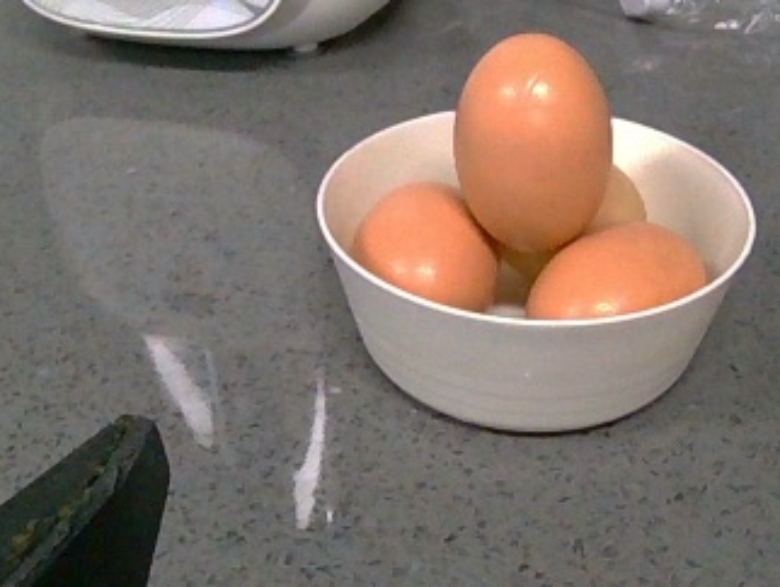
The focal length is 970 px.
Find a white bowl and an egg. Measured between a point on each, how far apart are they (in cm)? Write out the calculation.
White bowl: pixel (517, 374), depth ~ 23.0 cm
Egg: pixel (534, 115), depth ~ 24.4 cm
Difference in the image plane ~ 6.4 cm
Depth difference = 24.4 - 23.0 = 1.4 cm
Total distance = sqrt(difference in the image plane**2 + depth difference**2) = sqrt(6.4**2 + 1.4**2) = 6.6 cm
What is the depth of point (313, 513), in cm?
22.8
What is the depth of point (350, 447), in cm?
24.8
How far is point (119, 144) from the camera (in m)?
0.393
